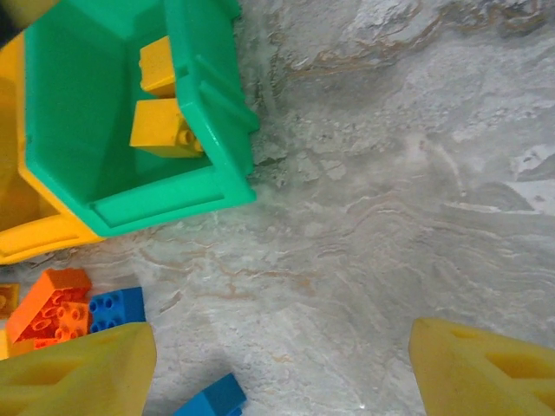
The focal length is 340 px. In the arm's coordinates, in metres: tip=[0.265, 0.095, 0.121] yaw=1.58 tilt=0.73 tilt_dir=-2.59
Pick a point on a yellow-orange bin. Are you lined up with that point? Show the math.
Yellow-orange bin: at (37, 224)
Where the gripper would land, going straight down: (363, 298)
Gap right in the image: about -0.219 m
Gap up in the image: about 0.052 m
Image right, in the arm's axes = (cos(yaw), sin(yaw)) = (cos(1.58), sin(1.58)) = (-0.009, 1.000)
Image up, in the arm's axes = (-sin(yaw), cos(yaw)) = (-1.000, -0.009)
Move = gap right * image right + gap up * image up = -0.219 * (-0.009, 1.000) + 0.052 * (-1.000, -0.009) = (-0.050, -0.219) m
New position = tip + move = (0.265, 0.095) + (-0.050, -0.219) = (0.215, -0.124) m
Length of the move = sqrt((-0.050)^2 + (-0.219)^2) = 0.225 m
Lined up (within 0.02 m)? 0.225 >= 0.02, so no
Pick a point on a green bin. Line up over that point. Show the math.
Green bin: at (83, 91)
Where the gripper would land, going straight down: (363, 298)
Gap right in the image: about -0.173 m
Gap up in the image: about 0.143 m
Image right, in the arm's axes = (cos(yaw), sin(yaw)) = (cos(1.58), sin(1.58)) = (-0.009, 1.000)
Image up, in the arm's axes = (-sin(yaw), cos(yaw)) = (-1.000, -0.009)
Move = gap right * image right + gap up * image up = -0.173 * (-0.009, 1.000) + 0.143 * (-1.000, -0.009) = (-0.141, -0.174) m
New position = tip + move = (0.265, 0.095) + (-0.141, -0.174) = (0.124, -0.079) m
Length of the move = sqrt((-0.141)^2 + (-0.174)^2) = 0.224 m
Lined up already (within 0.02 m)? 0.224 >= 0.02, so no
